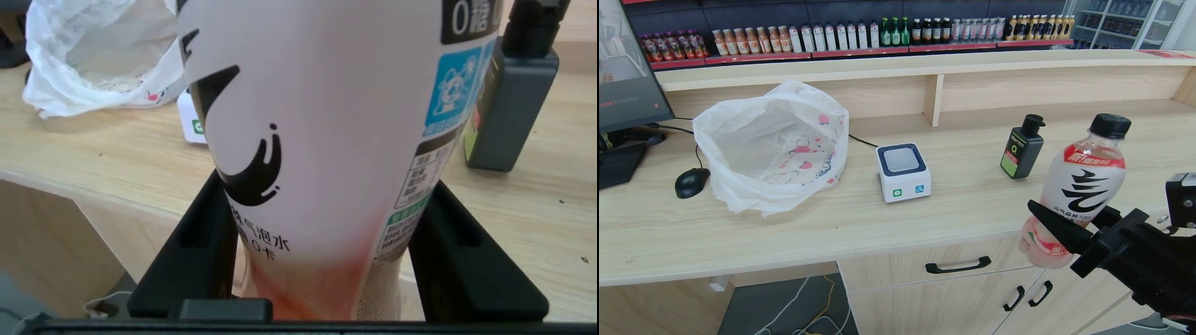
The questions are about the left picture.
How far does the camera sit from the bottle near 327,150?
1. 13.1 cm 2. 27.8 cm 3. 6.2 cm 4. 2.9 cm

3. 6.2 cm

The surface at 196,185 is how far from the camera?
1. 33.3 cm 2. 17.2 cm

1. 33.3 cm

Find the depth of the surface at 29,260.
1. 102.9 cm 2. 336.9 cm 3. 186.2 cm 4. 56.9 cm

1. 102.9 cm

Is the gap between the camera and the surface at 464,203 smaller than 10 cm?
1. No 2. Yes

1. No

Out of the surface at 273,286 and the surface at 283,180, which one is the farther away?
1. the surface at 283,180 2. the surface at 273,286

2. the surface at 273,286

